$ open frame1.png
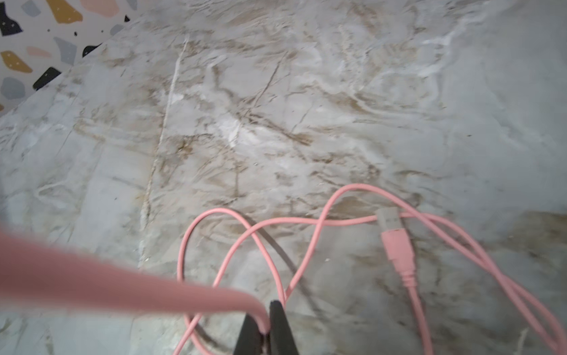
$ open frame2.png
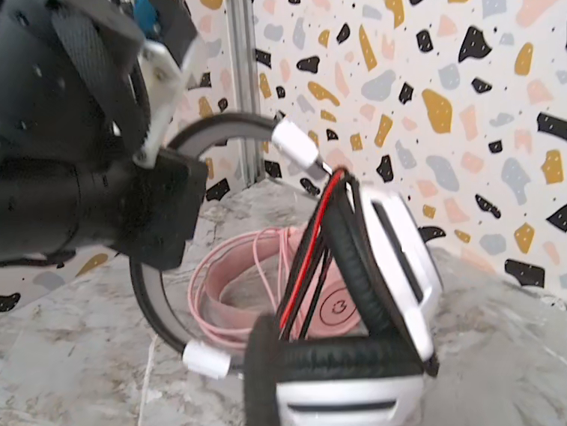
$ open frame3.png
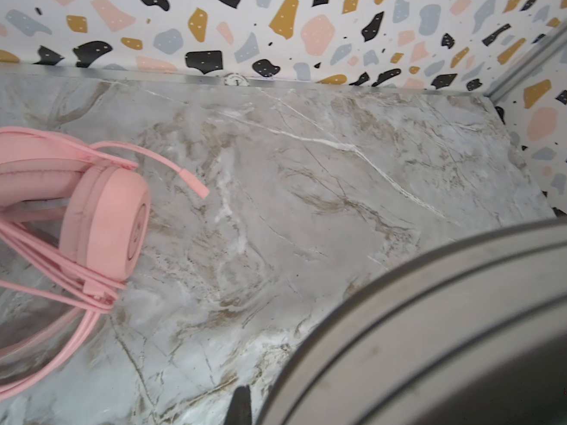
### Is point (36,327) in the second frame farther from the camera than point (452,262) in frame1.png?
yes

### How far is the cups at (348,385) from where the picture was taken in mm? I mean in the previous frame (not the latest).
approx. 281 millimeters

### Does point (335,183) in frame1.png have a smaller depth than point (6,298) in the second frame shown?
yes

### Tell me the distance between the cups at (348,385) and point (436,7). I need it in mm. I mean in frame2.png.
approx. 524 millimeters

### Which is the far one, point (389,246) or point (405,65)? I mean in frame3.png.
point (405,65)

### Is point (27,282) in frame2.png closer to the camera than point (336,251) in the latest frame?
no

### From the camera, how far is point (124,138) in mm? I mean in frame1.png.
approx. 266 millimeters

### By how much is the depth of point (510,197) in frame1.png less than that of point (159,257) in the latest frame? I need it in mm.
132 millimeters

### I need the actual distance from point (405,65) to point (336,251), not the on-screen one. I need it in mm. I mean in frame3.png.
approx. 398 millimeters

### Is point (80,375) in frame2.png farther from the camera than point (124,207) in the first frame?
yes

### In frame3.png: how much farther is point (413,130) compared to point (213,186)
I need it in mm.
approx. 191 millimeters

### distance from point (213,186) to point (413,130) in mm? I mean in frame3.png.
approx. 389 millimeters

